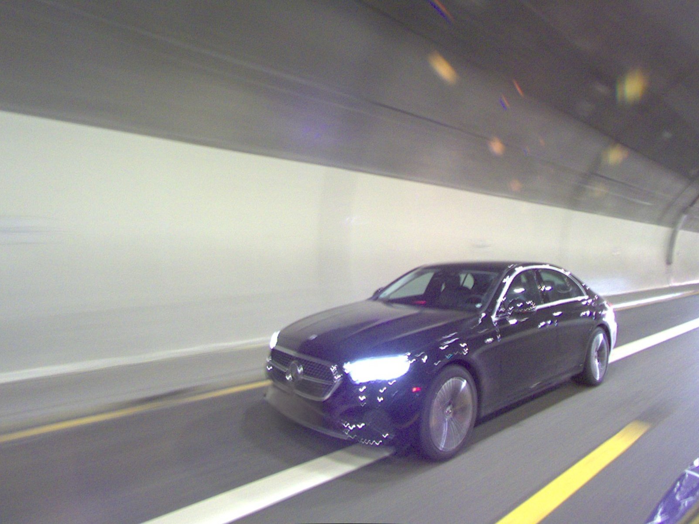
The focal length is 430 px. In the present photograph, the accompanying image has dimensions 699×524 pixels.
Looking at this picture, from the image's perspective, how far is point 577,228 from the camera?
1515 centimetres

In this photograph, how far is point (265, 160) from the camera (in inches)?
279

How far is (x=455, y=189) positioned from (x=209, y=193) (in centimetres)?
600

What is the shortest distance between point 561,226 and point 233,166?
1163 centimetres

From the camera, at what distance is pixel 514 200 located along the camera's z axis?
12.1 meters

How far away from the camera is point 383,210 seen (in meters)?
9.04

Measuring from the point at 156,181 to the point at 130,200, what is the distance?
428mm

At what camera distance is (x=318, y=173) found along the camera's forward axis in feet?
25.6

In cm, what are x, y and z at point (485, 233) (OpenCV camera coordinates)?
(362, -74, 1154)

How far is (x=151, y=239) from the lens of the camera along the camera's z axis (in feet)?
20.2

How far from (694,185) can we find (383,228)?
1972cm

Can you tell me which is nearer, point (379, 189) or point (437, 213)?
point (379, 189)

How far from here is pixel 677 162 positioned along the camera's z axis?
56.6 ft

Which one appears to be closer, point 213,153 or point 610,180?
point 213,153

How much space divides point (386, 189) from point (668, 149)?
1342 centimetres

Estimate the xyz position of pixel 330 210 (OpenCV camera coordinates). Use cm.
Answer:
(-37, -93, 815)

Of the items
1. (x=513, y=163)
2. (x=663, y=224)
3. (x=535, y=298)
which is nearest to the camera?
(x=535, y=298)

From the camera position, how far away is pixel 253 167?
6985 millimetres

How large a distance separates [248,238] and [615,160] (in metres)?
13.1

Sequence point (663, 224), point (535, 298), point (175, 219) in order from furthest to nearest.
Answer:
1. point (663, 224)
2. point (175, 219)
3. point (535, 298)

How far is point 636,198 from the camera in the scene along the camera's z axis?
57.4ft

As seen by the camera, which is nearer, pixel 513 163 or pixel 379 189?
pixel 379 189

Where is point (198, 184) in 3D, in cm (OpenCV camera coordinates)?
(-228, -113, 651)
